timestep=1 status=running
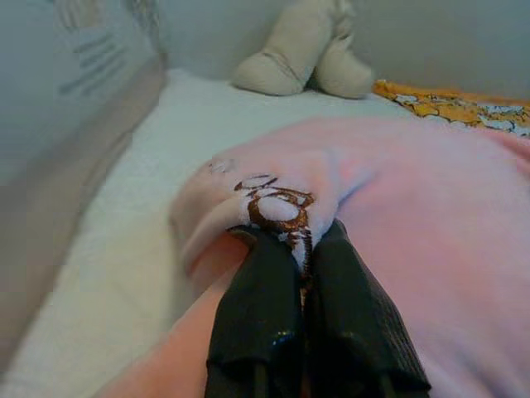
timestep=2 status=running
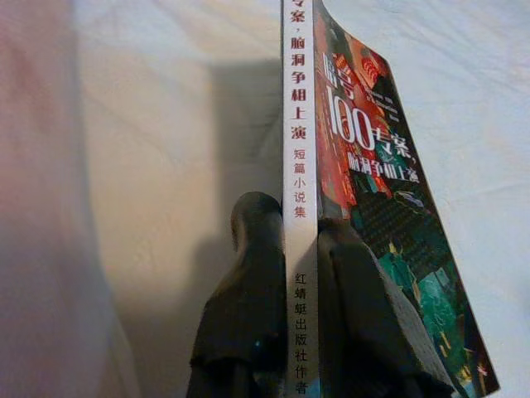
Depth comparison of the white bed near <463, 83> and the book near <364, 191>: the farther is the white bed.
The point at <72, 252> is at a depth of 11.9 centimeters.
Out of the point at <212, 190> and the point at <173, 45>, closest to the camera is the point at <212, 190>.
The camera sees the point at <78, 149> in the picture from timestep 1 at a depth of 48.7 centimeters.
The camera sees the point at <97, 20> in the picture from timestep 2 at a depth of 16.8 centimeters.
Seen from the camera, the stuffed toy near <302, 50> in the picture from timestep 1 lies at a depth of 102.6 centimeters.
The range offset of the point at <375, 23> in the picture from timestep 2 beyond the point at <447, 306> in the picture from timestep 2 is 10.3 centimeters.
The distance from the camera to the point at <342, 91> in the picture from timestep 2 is 17.4 centimeters.
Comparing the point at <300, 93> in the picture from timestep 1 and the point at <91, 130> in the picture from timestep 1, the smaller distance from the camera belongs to the point at <91, 130> in the picture from timestep 1.
